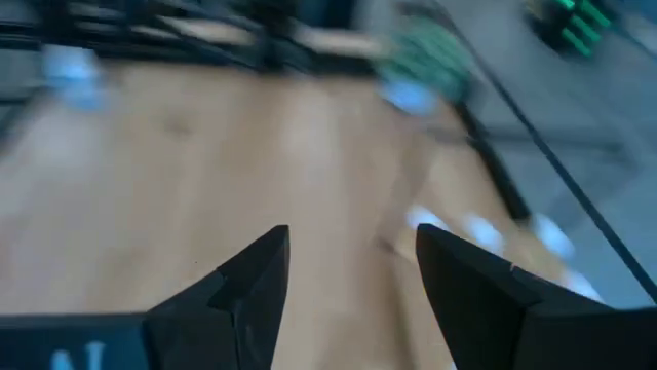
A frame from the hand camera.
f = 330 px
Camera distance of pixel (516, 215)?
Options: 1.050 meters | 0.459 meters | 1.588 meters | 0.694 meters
0.459 meters
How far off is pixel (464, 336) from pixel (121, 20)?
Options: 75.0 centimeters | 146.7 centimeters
75.0 centimeters
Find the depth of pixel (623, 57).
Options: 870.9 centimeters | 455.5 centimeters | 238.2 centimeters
238.2 centimeters
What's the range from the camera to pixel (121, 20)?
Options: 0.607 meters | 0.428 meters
0.607 meters
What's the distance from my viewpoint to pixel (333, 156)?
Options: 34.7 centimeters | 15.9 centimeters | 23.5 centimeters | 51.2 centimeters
51.2 centimeters
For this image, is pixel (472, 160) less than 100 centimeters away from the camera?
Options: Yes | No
Yes
